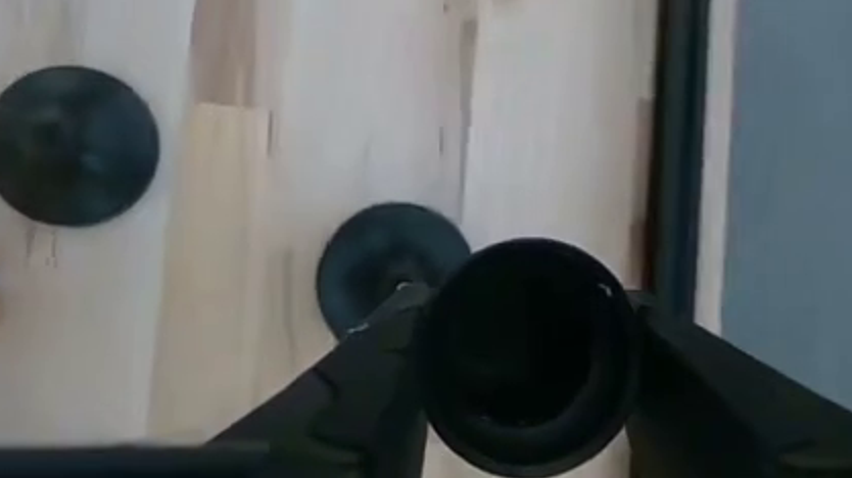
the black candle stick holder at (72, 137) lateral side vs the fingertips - left
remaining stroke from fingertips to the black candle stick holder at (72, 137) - 163 mm
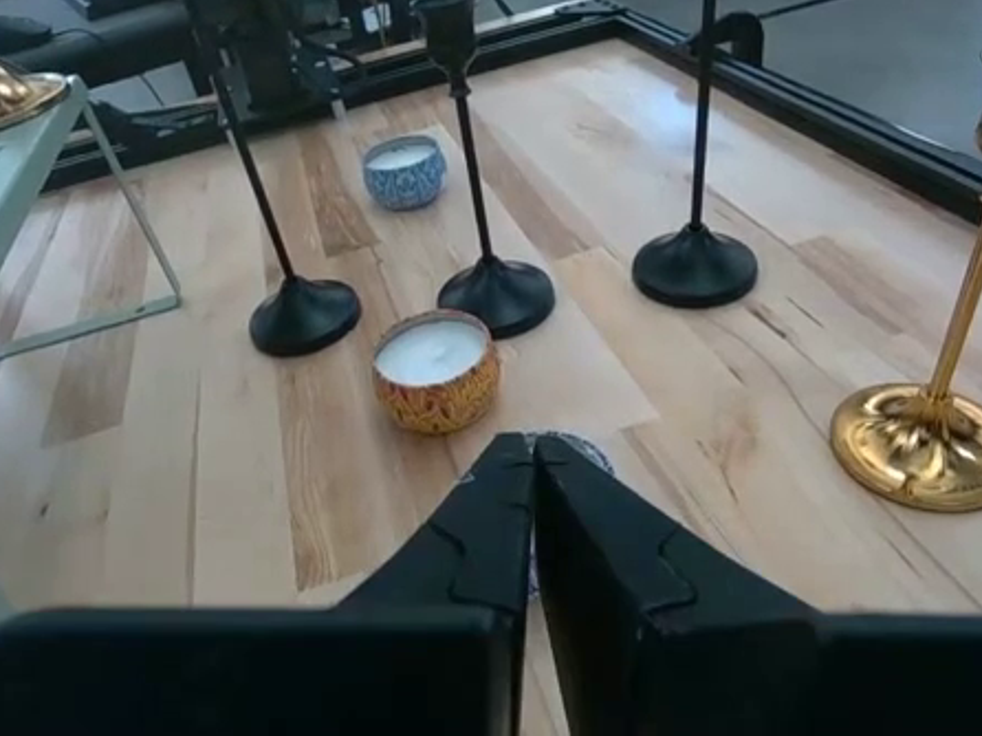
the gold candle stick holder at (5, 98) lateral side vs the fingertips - left
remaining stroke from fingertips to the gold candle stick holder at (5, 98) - 263 mm
